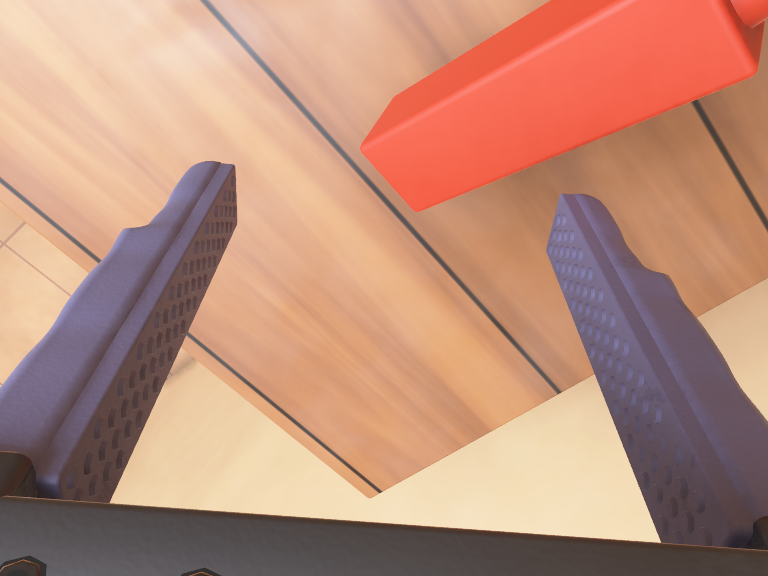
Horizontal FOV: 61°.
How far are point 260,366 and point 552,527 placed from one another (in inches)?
10.50

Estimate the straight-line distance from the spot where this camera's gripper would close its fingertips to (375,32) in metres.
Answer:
0.106

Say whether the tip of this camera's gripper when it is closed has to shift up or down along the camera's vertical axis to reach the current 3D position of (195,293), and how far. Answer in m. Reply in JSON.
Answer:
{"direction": "down", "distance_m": 0.022}

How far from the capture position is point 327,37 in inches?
9.59

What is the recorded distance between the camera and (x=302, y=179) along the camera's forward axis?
274 mm

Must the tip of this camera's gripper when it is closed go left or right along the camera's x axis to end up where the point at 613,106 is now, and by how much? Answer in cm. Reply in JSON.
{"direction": "right", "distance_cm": 4.9}

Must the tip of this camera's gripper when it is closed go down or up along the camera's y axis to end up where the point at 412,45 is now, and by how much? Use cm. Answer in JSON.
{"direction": "up", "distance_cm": 7.1}

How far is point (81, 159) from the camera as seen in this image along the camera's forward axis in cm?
27.1

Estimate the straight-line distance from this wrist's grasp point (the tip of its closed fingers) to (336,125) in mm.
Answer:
107

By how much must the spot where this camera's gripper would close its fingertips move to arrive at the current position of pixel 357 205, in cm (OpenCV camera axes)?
(-1.4, -1.5, 11.3)

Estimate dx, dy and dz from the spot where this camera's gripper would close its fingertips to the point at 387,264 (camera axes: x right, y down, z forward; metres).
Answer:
(-0.001, 0.010, 0.129)

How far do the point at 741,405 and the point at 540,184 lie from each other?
0.186 metres

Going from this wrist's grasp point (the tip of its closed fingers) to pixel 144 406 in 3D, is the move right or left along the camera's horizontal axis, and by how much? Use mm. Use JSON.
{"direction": "left", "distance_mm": 42}

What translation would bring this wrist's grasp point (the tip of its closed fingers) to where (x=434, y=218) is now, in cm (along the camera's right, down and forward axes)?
(1.9, -1.0, 11.6)

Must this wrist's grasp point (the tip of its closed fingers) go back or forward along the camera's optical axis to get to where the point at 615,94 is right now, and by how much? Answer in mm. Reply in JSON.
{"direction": "back", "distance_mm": 22}

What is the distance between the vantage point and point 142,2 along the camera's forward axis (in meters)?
0.238

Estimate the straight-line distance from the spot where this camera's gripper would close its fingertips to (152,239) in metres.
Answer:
0.065

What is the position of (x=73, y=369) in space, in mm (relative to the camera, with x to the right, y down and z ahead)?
(-44, 11, 92)

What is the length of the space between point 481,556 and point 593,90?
0.117 m

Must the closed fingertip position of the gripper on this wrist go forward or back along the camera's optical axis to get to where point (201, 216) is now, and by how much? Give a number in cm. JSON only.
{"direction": "back", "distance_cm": 3.1}
